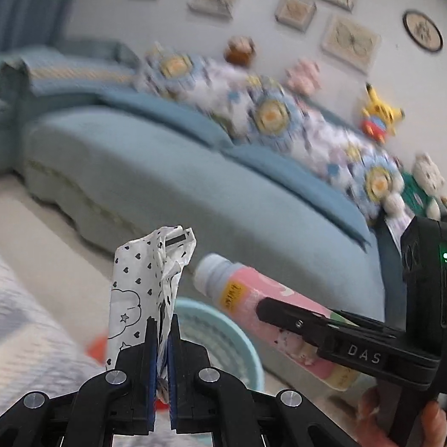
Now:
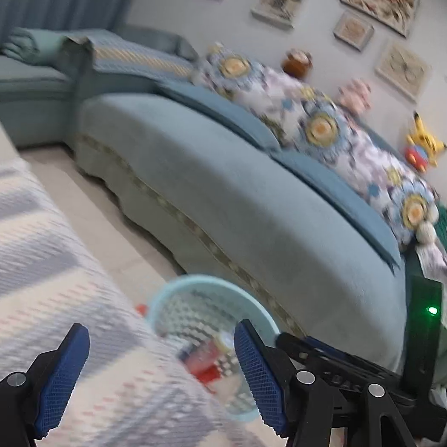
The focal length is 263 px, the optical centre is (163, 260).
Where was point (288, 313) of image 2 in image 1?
hidden
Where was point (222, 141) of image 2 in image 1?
[169, 147]
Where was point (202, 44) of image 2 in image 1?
[141, 47]
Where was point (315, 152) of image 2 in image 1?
[268, 141]
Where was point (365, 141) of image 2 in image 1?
[318, 122]
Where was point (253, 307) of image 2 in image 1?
[220, 320]
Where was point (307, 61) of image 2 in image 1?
[250, 49]
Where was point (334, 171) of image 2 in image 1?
[289, 157]
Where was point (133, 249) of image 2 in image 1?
[97, 271]
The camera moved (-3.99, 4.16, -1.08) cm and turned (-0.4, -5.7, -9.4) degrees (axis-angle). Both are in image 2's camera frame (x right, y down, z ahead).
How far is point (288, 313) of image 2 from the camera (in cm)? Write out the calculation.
In image 1: hidden, so can't triangulate
Depth ≈ 70.0 cm
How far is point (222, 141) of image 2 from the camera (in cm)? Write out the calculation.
In image 1: (169, 147)
Lens distortion: too large to triangulate
Depth ≈ 84.6 cm
